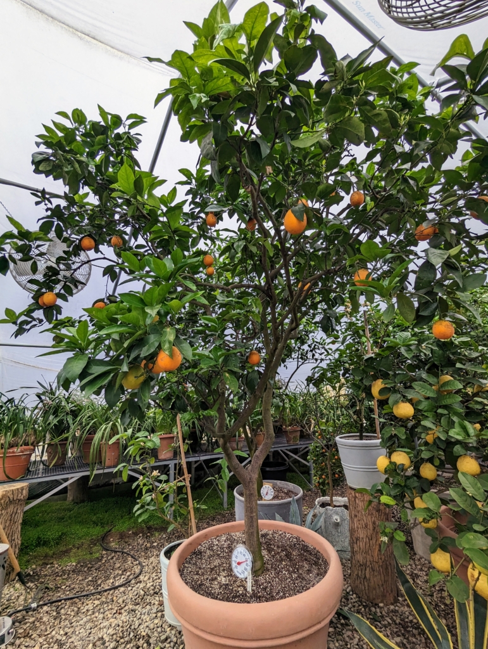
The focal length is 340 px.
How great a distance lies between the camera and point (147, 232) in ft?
3.62

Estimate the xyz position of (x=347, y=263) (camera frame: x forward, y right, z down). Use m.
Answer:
(0.79, 0.24, -0.14)

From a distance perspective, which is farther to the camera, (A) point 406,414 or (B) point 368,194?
(B) point 368,194

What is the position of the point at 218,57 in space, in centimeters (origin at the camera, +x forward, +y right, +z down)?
(63, -5, -49)

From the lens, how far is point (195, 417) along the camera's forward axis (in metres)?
1.58

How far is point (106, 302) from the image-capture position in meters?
1.59

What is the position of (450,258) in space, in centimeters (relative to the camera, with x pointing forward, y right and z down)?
(69, 41, -13)

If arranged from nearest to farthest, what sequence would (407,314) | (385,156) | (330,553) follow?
(407,314), (385,156), (330,553)

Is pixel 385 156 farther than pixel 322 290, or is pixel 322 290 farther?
pixel 322 290

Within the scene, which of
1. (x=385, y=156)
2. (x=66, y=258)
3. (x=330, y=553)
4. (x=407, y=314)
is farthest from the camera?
(x=66, y=258)

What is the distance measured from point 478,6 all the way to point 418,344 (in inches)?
49.2

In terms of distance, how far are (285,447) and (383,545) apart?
217 centimetres

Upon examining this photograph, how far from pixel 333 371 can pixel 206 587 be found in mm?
1230

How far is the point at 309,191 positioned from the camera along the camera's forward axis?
2.59ft

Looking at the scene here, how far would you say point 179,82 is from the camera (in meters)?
0.67

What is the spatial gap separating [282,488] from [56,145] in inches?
82.0

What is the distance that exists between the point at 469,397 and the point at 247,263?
91 cm

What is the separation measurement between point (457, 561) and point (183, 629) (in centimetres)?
85

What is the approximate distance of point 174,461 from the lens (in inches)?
102

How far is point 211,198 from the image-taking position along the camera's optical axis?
4.50 ft

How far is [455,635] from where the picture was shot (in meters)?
1.31

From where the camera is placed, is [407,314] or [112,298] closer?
[407,314]

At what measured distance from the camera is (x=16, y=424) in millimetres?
2312
